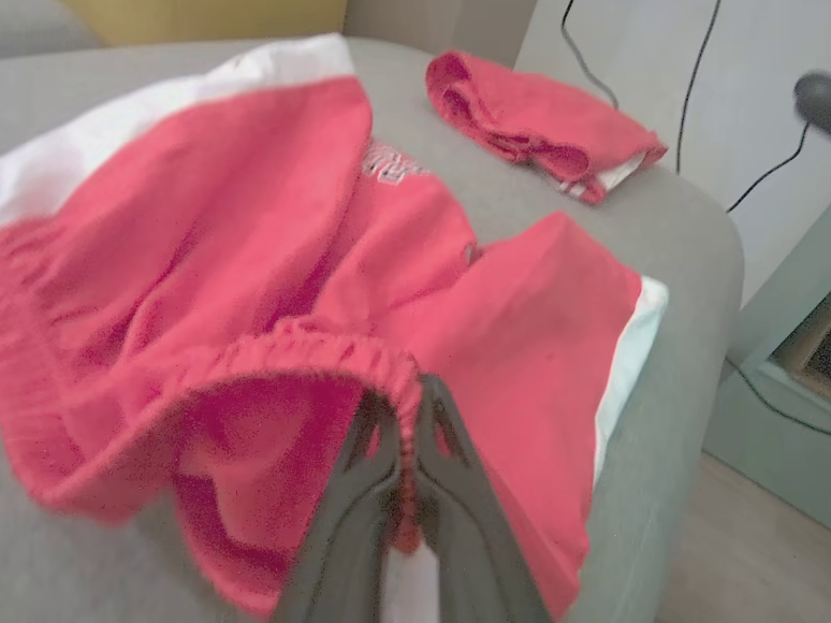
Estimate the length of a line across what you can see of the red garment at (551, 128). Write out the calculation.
True size ≈ 18.4 cm
Edges: (430, 63), (631, 172)
Apparent size = √((631 - 430)² + (172 - 63)²) = 229 px
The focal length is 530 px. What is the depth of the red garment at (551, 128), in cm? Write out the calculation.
Distance from the camera = focal length · true size / apparent size = 530 · 18.4 / 229 = 42.6 cm
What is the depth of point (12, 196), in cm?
15.0
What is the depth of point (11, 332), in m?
0.132
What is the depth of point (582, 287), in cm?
24.7
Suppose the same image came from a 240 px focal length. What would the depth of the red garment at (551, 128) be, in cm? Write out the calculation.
Distance from the camera = focal length · true size / apparent size = 240 · 18.4 / 229 = 19.3 cm
